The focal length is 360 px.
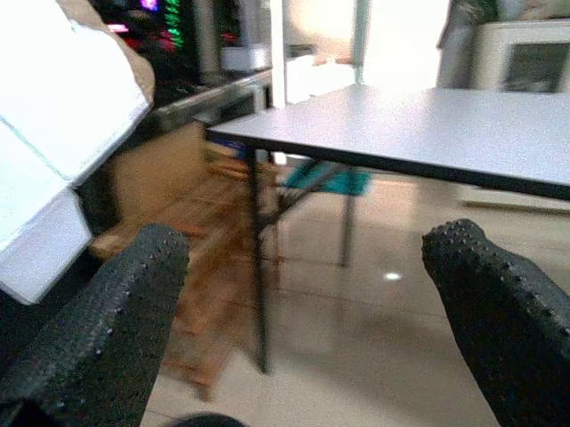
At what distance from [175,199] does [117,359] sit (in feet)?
3.089

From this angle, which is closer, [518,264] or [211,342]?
[518,264]

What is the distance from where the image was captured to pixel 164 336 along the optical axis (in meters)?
0.085

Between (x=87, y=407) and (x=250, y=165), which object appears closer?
(x=87, y=407)

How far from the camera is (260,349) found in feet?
3.064

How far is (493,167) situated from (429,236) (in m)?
0.431

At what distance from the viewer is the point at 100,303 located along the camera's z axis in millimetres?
66

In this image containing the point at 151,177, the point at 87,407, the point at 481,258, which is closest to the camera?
the point at 87,407

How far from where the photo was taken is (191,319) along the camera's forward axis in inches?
30.79

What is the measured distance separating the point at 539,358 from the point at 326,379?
0.998 meters

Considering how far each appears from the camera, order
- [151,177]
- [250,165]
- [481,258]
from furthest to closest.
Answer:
[151,177] > [250,165] > [481,258]

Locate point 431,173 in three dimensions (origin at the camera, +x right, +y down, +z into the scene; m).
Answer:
(0.199, -0.048, 0.494)

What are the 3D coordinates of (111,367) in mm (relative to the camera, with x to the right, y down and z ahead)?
(-30, 28, 62)

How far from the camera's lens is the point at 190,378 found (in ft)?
3.088

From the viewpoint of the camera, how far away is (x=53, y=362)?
0.056 m

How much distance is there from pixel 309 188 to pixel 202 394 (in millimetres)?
584

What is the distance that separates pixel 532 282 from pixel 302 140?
0.537m

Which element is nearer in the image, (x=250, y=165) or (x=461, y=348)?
(x=461, y=348)

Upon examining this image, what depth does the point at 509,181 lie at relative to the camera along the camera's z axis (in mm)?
446

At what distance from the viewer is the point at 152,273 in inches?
3.06

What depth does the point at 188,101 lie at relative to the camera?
106.6 centimetres

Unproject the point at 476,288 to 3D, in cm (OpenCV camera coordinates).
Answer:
(4.2, 1.8, 8.0)
